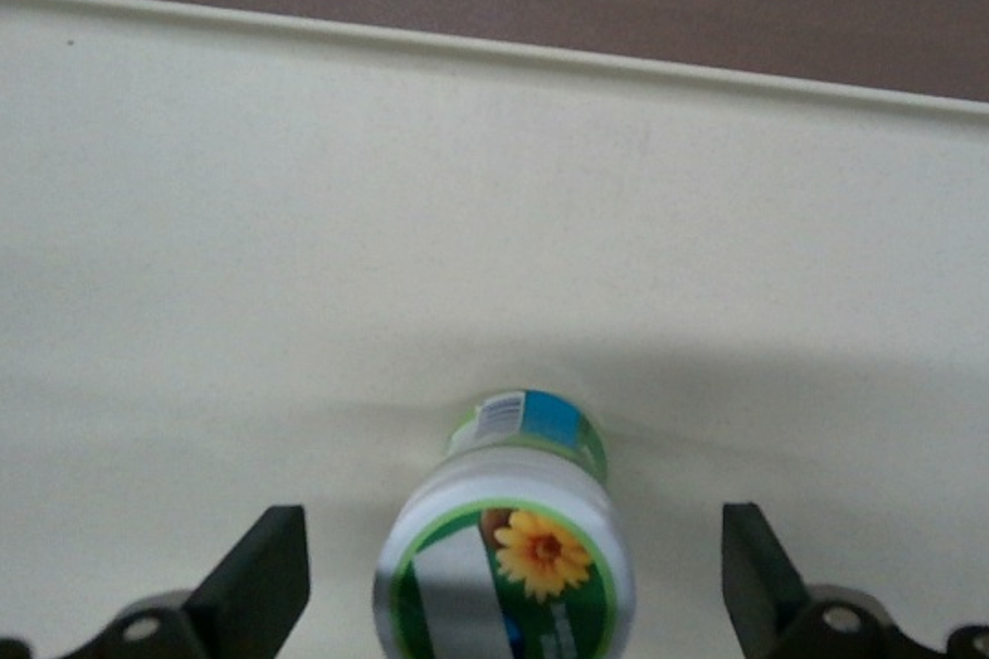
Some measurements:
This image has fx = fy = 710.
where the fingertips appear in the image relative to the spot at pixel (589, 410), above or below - below
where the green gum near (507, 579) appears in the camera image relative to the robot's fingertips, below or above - below
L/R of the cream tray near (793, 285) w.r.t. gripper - right
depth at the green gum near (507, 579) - 14.5 cm
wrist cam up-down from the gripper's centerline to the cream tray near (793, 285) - 3.8 cm up
